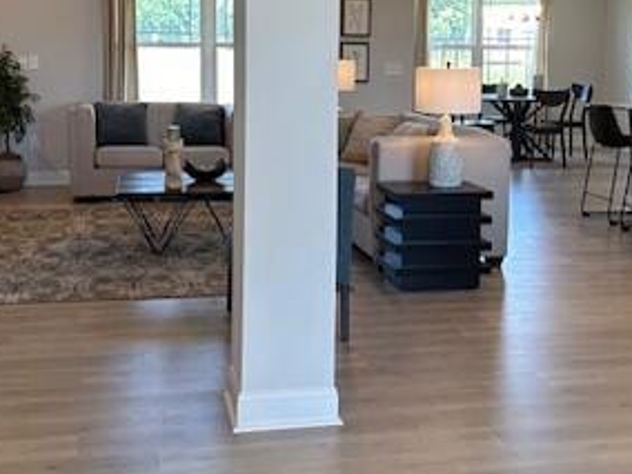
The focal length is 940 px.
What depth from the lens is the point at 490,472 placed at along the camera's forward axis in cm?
312

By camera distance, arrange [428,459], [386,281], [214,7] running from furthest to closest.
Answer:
[214,7]
[386,281]
[428,459]

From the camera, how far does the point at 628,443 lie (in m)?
3.34

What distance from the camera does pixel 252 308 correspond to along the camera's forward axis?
335 centimetres

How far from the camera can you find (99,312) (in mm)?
4801

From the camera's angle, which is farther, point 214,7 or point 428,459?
point 214,7

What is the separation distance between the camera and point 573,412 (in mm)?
3618

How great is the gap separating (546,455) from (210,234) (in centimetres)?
371

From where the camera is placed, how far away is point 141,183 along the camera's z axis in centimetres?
588

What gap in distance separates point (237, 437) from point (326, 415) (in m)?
0.33

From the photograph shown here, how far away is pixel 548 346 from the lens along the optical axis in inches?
173

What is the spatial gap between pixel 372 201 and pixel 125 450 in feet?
9.22

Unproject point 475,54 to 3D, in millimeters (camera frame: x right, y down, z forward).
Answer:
(2122, -2432, 12342)

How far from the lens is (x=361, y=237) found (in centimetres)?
607

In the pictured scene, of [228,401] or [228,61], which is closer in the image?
[228,401]

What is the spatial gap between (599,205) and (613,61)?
498 centimetres

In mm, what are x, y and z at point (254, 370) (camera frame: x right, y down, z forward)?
(-214, 465, 3401)

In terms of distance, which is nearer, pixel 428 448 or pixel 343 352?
pixel 428 448

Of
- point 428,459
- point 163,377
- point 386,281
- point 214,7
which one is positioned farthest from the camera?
point 214,7

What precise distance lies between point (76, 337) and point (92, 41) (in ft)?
16.2

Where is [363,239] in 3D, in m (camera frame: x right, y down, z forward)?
(0.31, 0.01, 6.01)

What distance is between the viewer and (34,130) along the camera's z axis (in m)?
8.71

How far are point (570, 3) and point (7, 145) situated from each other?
7764mm
